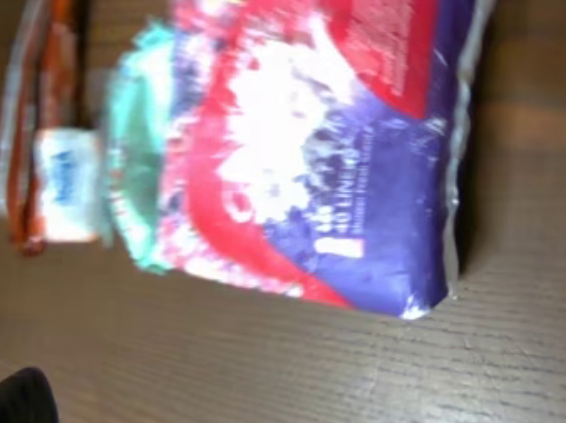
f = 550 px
Lateral offset, tool tip to the teal pack?
A. 77 mm to the left B. 77 mm to the right
A. 77 mm to the left
How far is the teal pack in front of your fingers, counting only the direction they point?
A. 475 mm B. 282 mm C. 167 mm
C. 167 mm
